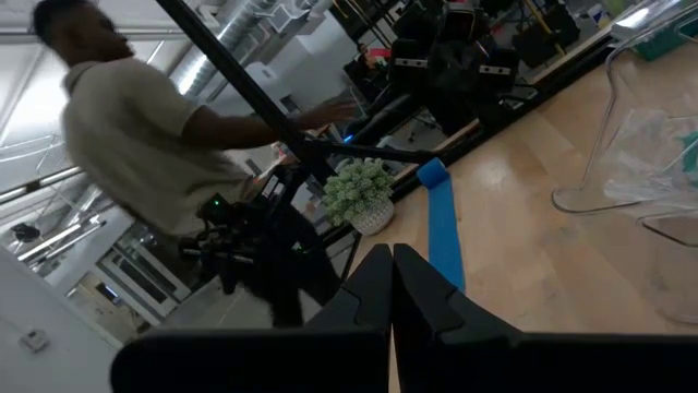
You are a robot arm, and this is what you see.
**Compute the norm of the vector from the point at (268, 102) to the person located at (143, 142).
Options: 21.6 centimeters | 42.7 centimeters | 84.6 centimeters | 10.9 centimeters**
42.7 centimeters

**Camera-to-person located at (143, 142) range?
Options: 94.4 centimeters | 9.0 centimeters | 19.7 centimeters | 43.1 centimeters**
94.4 centimeters

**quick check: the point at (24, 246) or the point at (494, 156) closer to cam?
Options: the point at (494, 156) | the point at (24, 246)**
the point at (494, 156)

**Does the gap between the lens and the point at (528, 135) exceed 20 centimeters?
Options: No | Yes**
Yes

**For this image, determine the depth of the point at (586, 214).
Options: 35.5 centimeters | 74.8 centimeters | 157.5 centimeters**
35.5 centimeters

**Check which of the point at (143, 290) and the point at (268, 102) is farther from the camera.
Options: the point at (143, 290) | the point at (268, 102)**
the point at (143, 290)

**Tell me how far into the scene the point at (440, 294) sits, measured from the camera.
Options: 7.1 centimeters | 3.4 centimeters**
7.1 centimeters

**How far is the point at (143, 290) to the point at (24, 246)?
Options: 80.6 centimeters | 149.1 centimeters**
149.1 centimeters

